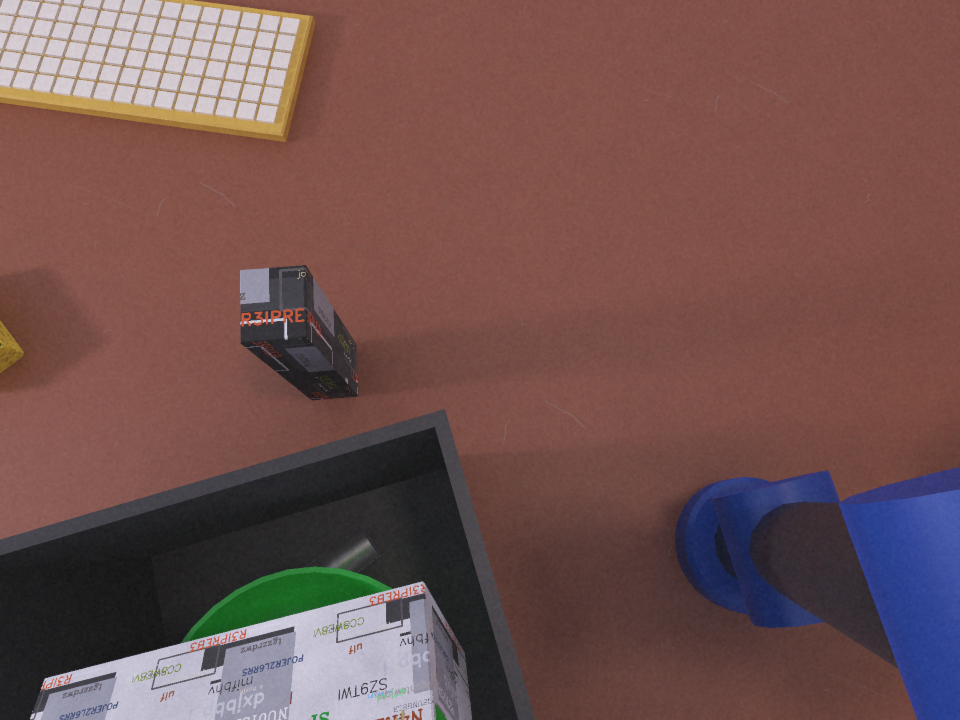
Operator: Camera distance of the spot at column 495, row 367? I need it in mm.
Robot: 578 millimetres.
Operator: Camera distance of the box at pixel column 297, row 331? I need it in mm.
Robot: 398 millimetres.
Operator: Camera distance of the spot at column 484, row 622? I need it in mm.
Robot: 526 millimetres.
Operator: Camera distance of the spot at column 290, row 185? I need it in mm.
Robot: 619 millimetres.
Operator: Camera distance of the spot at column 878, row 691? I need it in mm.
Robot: 518 millimetres.
